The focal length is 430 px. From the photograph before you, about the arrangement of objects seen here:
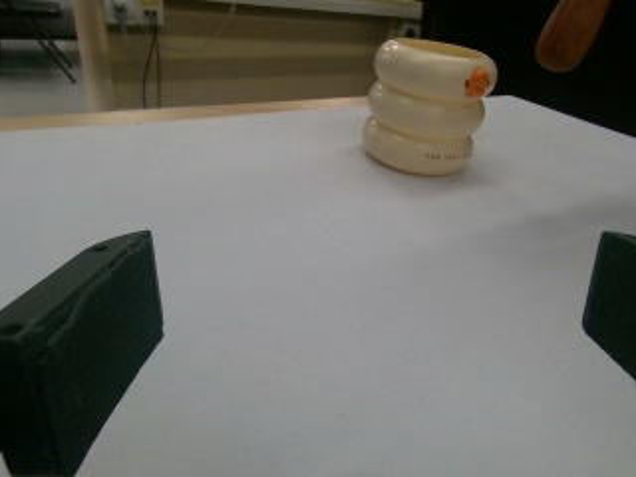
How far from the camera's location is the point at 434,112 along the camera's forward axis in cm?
34.2

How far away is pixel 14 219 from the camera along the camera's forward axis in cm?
24.9

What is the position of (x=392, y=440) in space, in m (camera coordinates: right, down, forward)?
(0.028, 0.075, 0.159)

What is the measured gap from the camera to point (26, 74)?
2865 mm

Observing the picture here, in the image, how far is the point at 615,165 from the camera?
45.9cm

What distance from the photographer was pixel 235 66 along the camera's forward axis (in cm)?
159.2

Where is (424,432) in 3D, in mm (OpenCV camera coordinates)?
(41, 74, 164)

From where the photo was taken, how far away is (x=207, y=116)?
1.635ft

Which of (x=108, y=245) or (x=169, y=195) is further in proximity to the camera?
(x=169, y=195)

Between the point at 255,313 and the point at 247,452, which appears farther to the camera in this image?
the point at 255,313

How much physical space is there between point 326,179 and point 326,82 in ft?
5.135

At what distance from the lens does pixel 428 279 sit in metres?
0.247

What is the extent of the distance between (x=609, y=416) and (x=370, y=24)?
1.845 m

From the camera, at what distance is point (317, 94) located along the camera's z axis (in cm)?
179.5

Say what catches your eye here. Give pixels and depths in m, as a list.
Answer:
- cream holder [426, 110]: 0.343 m
- white table [303, 299]: 0.221 m

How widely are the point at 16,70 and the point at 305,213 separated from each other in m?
3.526

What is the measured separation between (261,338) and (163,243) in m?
0.093

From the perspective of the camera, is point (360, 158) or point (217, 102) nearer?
point (360, 158)
